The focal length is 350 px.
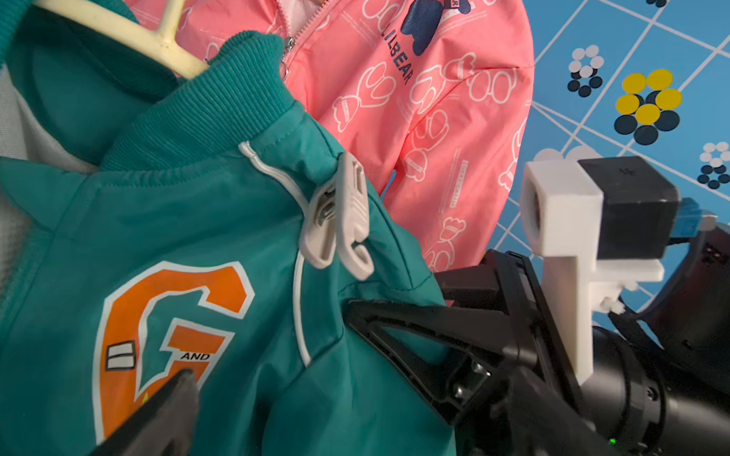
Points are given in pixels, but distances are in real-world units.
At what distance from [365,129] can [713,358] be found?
0.26 meters

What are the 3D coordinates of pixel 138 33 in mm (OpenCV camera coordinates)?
(-78, -62, 111)

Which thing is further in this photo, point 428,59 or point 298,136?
point 428,59

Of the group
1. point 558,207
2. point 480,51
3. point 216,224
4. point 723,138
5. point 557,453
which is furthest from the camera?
point 723,138

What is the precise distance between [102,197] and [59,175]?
0.02 meters

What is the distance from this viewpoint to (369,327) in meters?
0.18

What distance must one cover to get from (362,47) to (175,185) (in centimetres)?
22.2

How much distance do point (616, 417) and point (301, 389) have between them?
14.7cm

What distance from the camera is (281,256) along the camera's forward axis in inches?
6.53

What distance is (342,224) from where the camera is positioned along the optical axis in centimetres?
13.3

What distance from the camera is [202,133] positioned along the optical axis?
13.0 centimetres

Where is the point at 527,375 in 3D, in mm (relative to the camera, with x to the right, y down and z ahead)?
(40, 34, 96)

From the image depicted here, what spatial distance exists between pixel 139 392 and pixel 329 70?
0.27 m

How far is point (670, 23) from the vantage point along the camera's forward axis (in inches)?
19.08

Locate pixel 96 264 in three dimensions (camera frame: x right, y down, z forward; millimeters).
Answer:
(-117, 14, 150)

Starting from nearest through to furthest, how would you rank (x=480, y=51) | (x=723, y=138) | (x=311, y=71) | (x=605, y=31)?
1. (x=480, y=51)
2. (x=311, y=71)
3. (x=723, y=138)
4. (x=605, y=31)

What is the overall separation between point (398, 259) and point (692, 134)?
1.827 feet

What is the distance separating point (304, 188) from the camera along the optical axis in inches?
6.09

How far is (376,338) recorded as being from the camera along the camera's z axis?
18.6cm

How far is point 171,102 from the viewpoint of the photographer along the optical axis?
12.1 cm

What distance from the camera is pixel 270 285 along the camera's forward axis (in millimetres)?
169

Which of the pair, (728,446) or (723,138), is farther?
(723,138)

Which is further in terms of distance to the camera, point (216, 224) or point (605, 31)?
point (605, 31)
